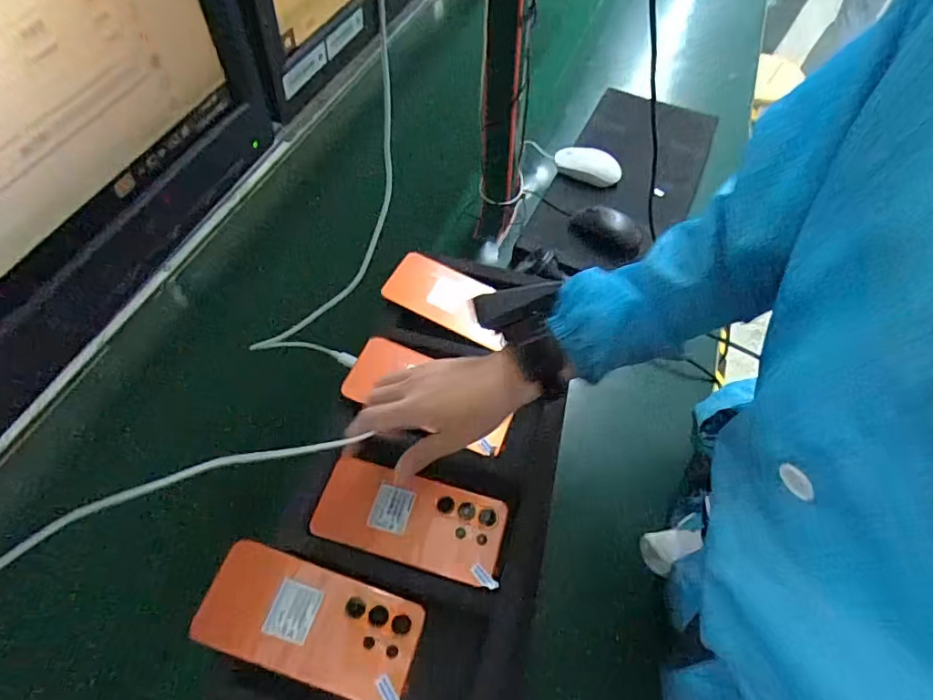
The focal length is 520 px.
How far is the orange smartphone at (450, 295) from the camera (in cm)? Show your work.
Edge pixels: (384, 284), (504, 342)
Actual size across the line of sight ~ 15.5 cm
Size in pixels = sqrt((504 - 384)**2 + (342 - 284)**2) = 133 px
Depth = focal length * actual size / size in pixels = 520 * 15.5 / 133 = 60.6 cm
